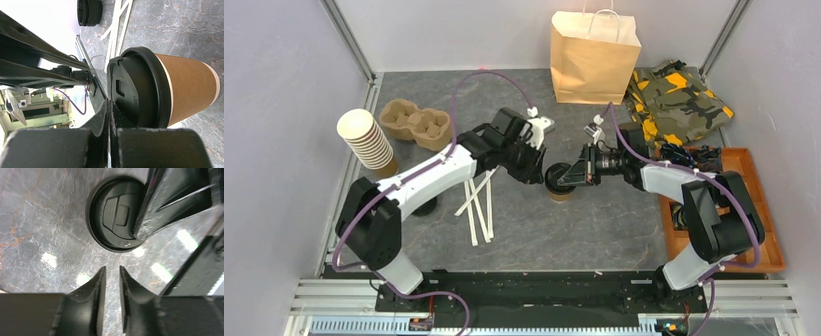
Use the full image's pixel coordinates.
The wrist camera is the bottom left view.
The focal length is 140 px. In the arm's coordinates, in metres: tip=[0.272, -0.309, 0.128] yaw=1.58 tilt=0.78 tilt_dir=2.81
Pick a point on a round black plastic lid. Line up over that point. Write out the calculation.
Round black plastic lid: pixel (112, 217)
Where the gripper would land: (94, 253)
Offset right in the picture ≈ 0.001 m
Offset up in the picture ≈ 0.055 m
Picture right, in the arm's axes = (cos(yaw), sin(yaw)) = (cos(1.58), sin(1.58)) = (-0.009, 1.000)
Picture up, in the arm's axes = (-sin(yaw), cos(yaw)) = (-1.000, -0.009)
Move = offset right × picture right + offset up × picture up = 0.001 × (-0.009, 1.000) + 0.055 × (-1.000, -0.009) = (-0.055, 0.001) m
New position = tip + move = (0.272, -0.309) + (-0.055, 0.001) = (0.217, -0.308) m
Distance to move = √((-0.055)² + 0.001²) = 0.055 m
Lined up before moving (within 0.02 m)? 0.055 ≥ 0.02, so no
